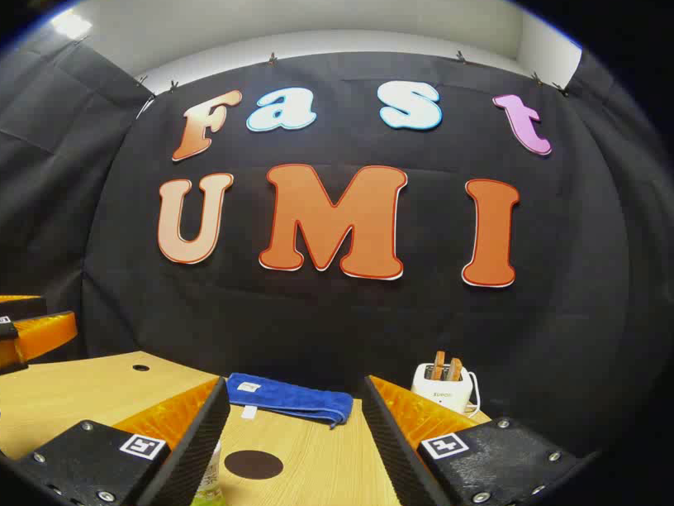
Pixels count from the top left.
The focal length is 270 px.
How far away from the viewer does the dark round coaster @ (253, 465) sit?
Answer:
10.5 in
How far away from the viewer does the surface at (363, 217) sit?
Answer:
23.9 in
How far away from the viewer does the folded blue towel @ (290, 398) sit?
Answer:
20.3 in
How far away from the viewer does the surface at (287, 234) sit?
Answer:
24.9 in
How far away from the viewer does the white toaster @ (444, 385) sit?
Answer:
15.0 in
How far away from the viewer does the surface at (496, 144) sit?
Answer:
24.0 in
